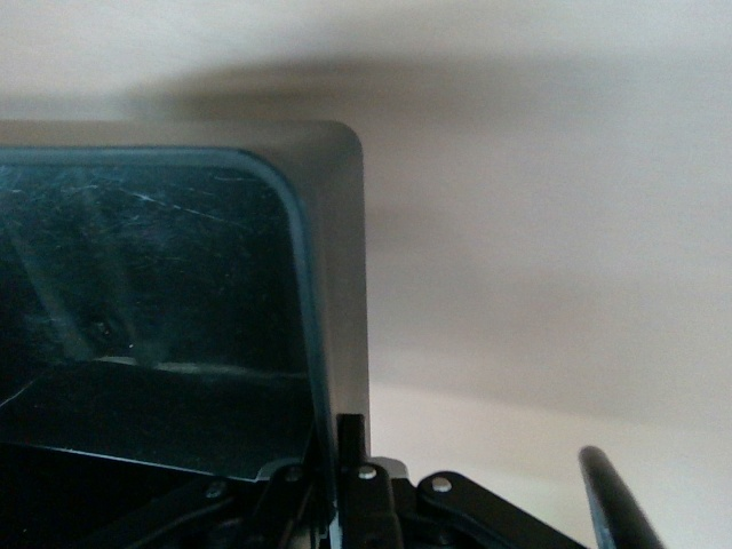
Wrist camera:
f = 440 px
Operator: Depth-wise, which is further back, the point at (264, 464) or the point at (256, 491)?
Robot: the point at (264, 464)
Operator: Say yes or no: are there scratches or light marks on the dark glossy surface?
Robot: yes
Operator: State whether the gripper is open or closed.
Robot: The gripper is open.
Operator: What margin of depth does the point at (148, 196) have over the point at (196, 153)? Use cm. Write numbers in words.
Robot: eleven centimetres
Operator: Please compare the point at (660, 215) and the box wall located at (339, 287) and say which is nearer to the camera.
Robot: the box wall located at (339, 287)
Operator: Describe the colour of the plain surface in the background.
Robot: pale off-white
